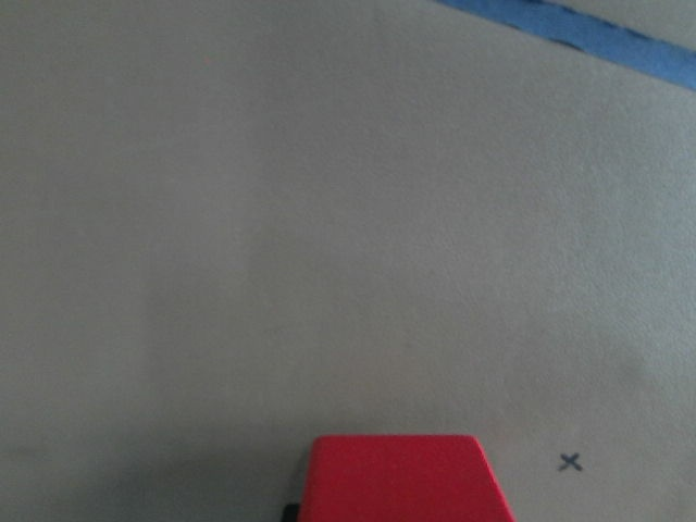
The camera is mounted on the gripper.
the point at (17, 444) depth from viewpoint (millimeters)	176
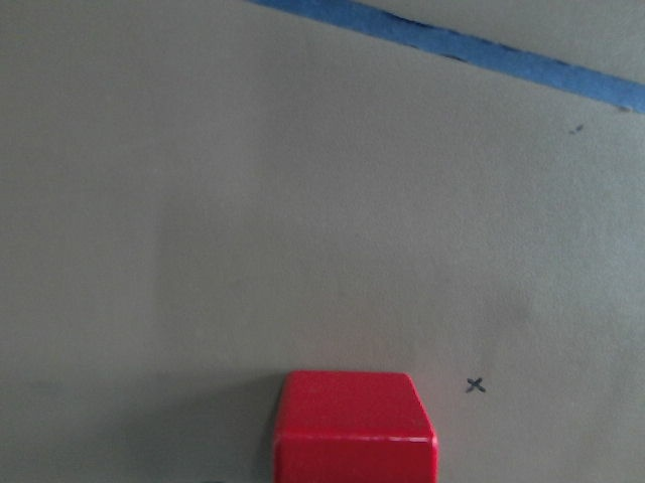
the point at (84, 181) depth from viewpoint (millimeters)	176
